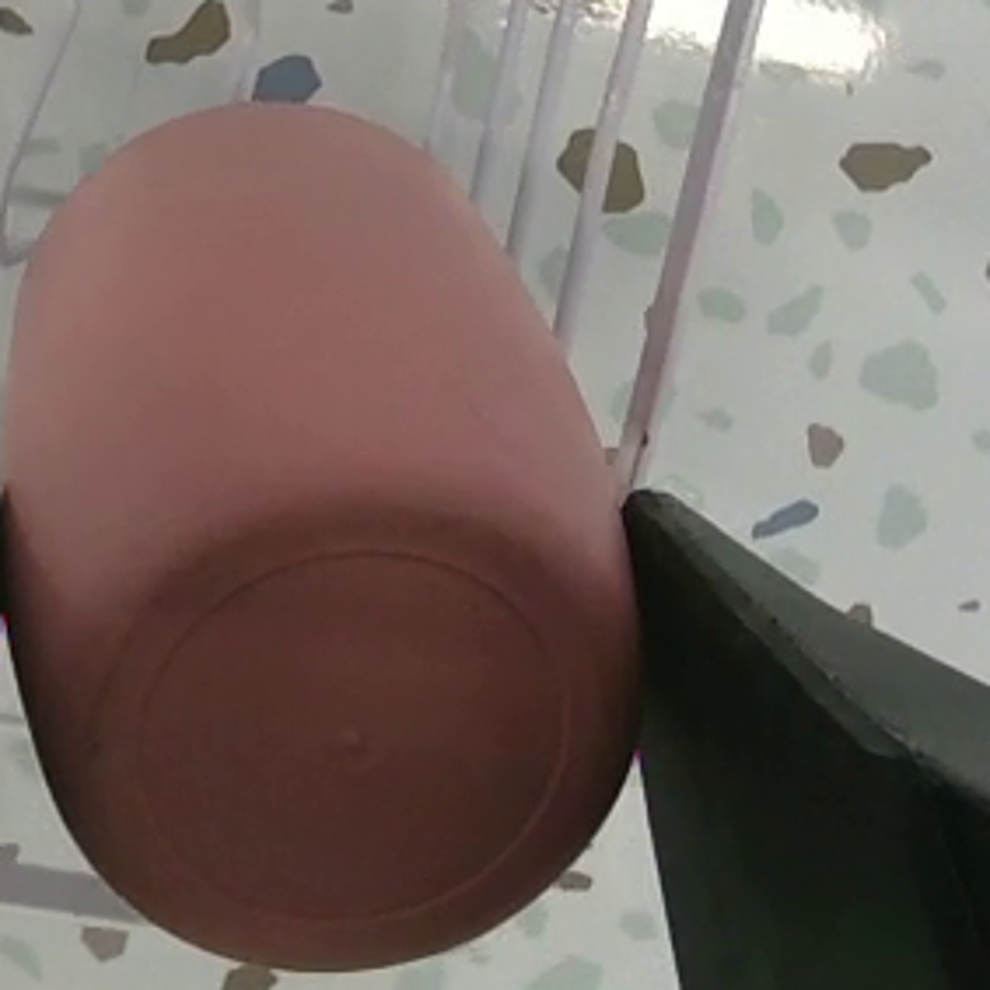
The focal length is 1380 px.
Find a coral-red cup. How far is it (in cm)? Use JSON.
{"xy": [323, 634], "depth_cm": 11.3}
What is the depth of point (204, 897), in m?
0.120
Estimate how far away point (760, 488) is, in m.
0.321
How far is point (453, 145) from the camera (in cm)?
29.7
